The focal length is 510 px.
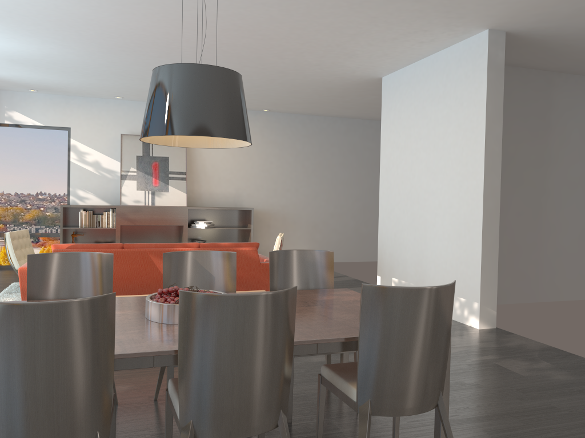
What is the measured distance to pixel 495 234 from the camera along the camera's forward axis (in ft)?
17.6

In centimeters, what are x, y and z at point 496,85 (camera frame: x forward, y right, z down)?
(532, 214, -135)

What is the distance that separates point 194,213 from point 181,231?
26.7 inches

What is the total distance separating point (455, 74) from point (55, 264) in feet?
15.3

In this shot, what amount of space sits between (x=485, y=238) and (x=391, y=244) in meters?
1.89

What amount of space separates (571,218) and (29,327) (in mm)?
7201

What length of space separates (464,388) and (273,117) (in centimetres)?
778

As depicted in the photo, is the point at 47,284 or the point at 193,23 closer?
the point at 47,284

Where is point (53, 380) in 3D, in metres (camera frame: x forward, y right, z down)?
(1.70, -0.80, 0.56)

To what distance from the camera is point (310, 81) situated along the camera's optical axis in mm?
7749

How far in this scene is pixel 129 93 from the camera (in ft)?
29.2

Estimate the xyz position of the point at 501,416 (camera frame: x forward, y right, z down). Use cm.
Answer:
(315, 130, 126)

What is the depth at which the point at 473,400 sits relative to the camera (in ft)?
11.2

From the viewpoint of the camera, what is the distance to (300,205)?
10.7 metres

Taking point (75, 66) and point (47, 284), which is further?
point (75, 66)

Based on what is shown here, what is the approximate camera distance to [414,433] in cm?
289

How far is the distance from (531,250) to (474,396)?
3.99m

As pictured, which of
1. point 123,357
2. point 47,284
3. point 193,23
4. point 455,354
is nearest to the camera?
point 123,357

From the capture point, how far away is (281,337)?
6.50 feet

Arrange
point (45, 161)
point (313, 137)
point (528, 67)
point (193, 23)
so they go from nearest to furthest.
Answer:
point (193, 23)
point (528, 67)
point (45, 161)
point (313, 137)

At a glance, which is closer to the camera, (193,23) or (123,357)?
(123,357)

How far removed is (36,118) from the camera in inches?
357

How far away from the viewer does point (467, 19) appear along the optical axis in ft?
16.4
